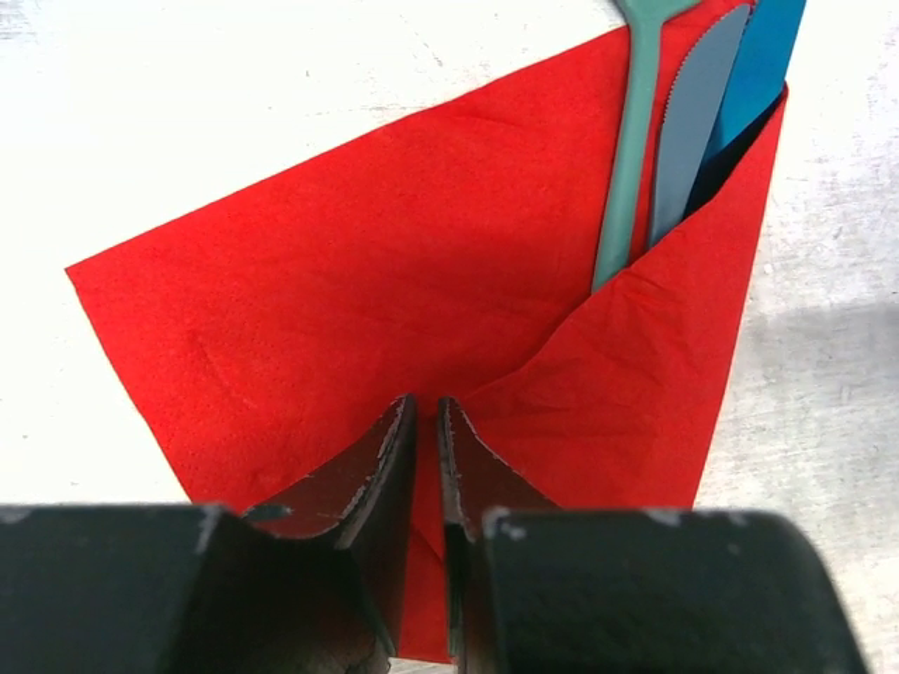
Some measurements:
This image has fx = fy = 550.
Say how far the tool tip is from the teal spoon. Tell me briefly.
=> Estimated at 4.6 in.
Which lies nearer to the arm's fingertips, the red paper napkin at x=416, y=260 or the grey blade? Answer in a sentence.
=> The red paper napkin is nearest.
